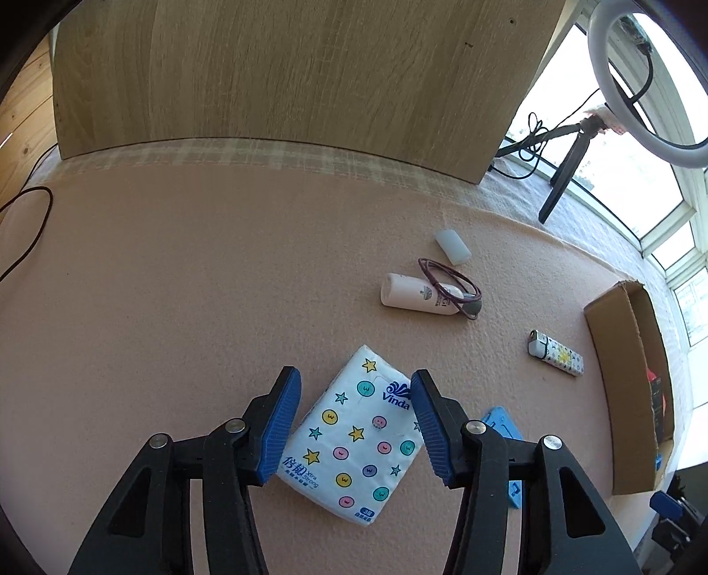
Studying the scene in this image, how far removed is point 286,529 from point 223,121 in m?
0.325

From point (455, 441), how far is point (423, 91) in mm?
275

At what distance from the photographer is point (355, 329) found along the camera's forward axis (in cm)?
16.3

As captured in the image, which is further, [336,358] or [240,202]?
[240,202]

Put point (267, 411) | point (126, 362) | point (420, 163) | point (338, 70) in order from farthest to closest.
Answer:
point (420, 163), point (338, 70), point (126, 362), point (267, 411)

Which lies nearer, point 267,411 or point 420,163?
point 267,411

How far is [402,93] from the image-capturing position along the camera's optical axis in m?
0.199

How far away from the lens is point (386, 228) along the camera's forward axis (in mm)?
207

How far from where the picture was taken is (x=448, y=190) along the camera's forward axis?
10.34 inches

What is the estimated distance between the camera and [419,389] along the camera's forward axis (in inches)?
4.14

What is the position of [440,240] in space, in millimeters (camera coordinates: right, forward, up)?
(69, 210, 50)

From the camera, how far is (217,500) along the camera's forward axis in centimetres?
4.6

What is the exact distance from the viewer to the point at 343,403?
115mm

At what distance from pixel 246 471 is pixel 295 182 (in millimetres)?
207

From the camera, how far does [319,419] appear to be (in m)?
0.110

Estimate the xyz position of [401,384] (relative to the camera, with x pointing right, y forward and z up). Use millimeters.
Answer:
(22, 126, -39)

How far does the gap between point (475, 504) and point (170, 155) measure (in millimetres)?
317

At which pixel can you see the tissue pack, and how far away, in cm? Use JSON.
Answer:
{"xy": [354, 435], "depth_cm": 10.9}
